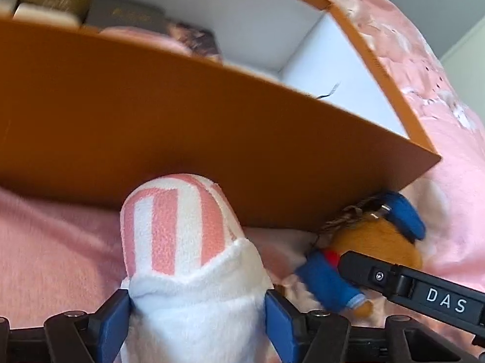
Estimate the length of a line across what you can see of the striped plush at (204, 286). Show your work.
Actual size ~ 5.6 cm
Opposite edges: (126, 287), (271, 286)
Apparent size = sqrt((271 - 126)**2 + (287 - 286)**2) = 145 px
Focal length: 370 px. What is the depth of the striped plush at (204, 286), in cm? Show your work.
Distance from the camera = focal length * actual size / apparent size = 370 * 5.6 / 145 = 14.3 cm
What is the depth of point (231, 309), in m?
0.13
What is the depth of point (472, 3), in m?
1.66
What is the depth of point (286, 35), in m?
0.36
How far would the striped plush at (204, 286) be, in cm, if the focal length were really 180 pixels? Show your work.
Distance from the camera = focal length * actual size / apparent size = 180 * 5.6 / 145 = 7.0 cm
